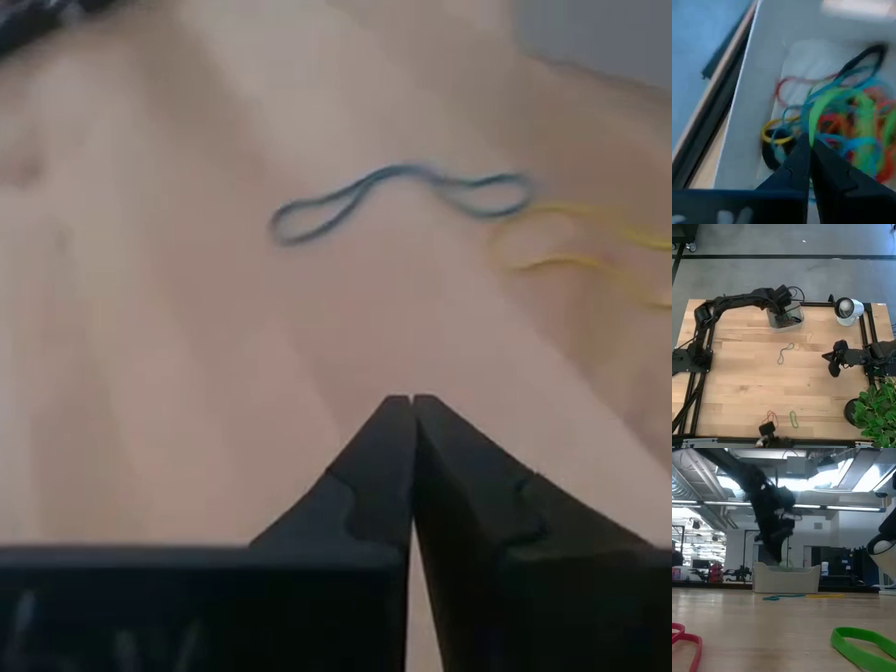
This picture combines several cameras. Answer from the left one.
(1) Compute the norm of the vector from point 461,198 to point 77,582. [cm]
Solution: 29.2
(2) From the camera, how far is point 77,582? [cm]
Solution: 3.4
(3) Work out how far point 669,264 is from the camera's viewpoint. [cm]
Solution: 24.8
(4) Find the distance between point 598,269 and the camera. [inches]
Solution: 10.1
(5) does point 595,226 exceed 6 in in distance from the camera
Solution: Yep.
